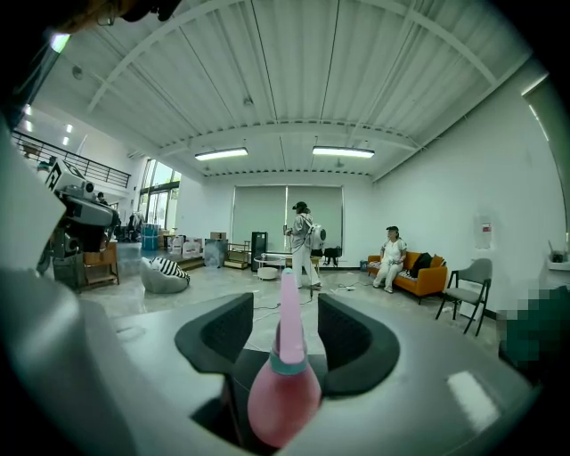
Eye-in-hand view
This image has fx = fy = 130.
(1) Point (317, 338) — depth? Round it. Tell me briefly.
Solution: Maybe 113 cm.
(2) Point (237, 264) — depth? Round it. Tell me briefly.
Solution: Maybe 383 cm.
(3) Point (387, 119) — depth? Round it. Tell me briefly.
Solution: Maybe 161 cm.
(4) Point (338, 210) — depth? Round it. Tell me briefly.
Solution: Maybe 425 cm.
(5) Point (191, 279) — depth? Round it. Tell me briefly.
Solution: Maybe 256 cm.
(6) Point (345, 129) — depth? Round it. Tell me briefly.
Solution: Maybe 200 cm.
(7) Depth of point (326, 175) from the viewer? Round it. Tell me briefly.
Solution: 417 cm, roughly.
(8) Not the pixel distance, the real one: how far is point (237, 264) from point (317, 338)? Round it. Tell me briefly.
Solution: About 321 cm apart.
